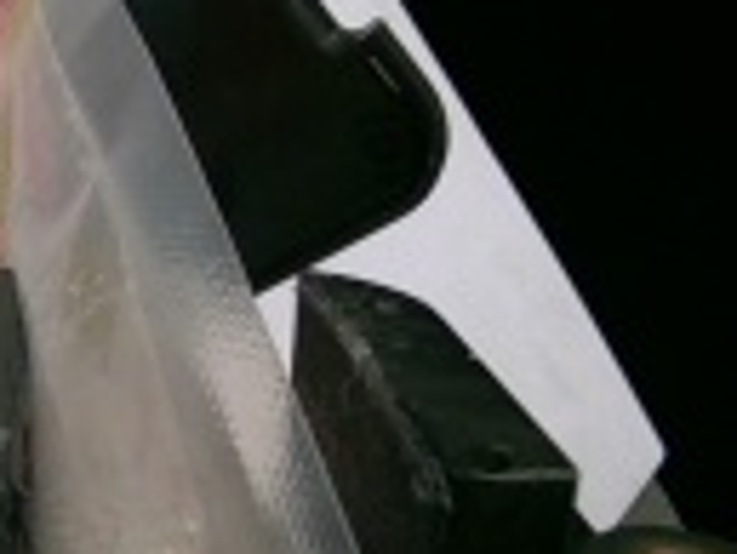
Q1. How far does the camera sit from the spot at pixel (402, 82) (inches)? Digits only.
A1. 8.4

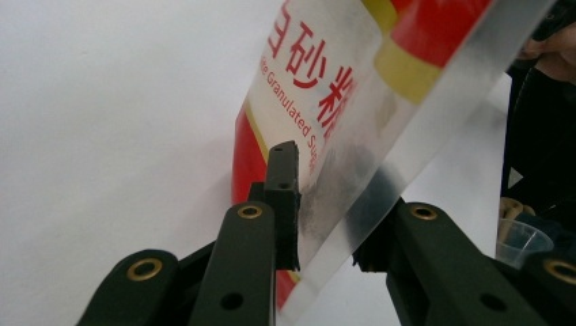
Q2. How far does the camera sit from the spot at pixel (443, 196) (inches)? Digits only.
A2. 10.4

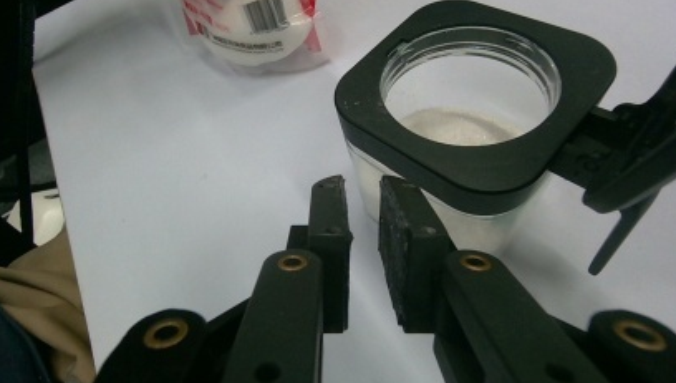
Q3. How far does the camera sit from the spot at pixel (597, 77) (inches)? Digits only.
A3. 4.4

